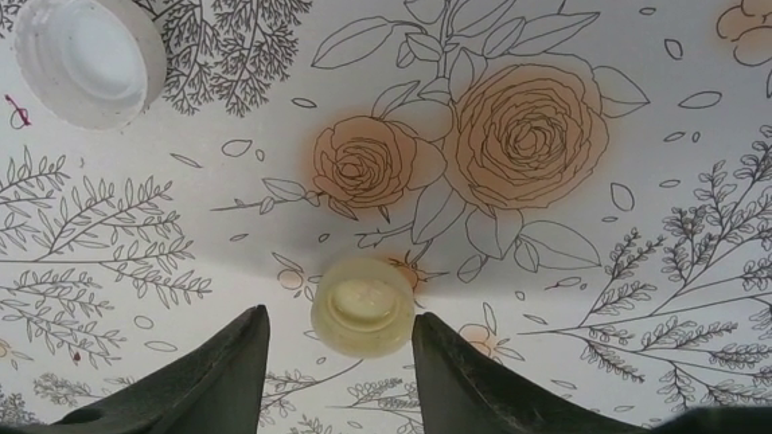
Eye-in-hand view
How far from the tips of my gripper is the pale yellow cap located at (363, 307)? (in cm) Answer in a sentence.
I'd put it at 1.1 cm.
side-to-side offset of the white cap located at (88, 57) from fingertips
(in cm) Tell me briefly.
6.1 cm to the left.
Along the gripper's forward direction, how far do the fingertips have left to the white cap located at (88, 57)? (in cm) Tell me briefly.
Approx. 3.7 cm.
